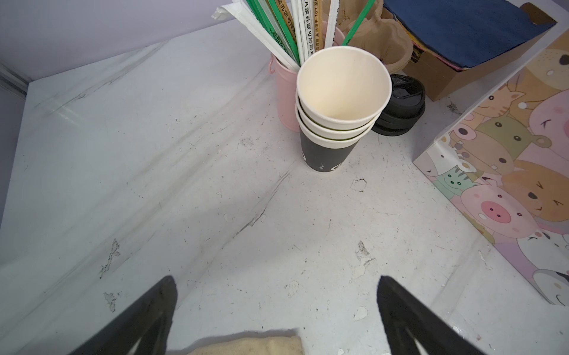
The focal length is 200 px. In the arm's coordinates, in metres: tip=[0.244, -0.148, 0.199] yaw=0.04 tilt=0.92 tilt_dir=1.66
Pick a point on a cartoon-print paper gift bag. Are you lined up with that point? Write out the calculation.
Cartoon-print paper gift bag: pixel (496, 164)
Going straight down, the gripper lands at: (289, 281)
Offset right in the picture ~ 0.217 m
Offset up in the picture ~ 0.100 m
Picture right, in the arm's axes = (cos(yaw), sin(yaw)) = (cos(0.04), sin(0.04)) = (0.999, 0.040)
Picture up, in the arm's axes = (-sin(yaw), cos(yaw)) = (-0.040, 0.999)
Move = offset right * picture right + offset up * picture up = 0.217 * (0.999, 0.040) + 0.100 * (-0.040, 0.999) = (0.213, 0.109) m
Target = tip + move = (0.244, -0.148) + (0.213, 0.109) = (0.457, -0.039) m
Distance to move = sqrt(0.213**2 + 0.109**2) = 0.239 m
Lined up (within 0.02 m)? 0.239 >= 0.02, so no
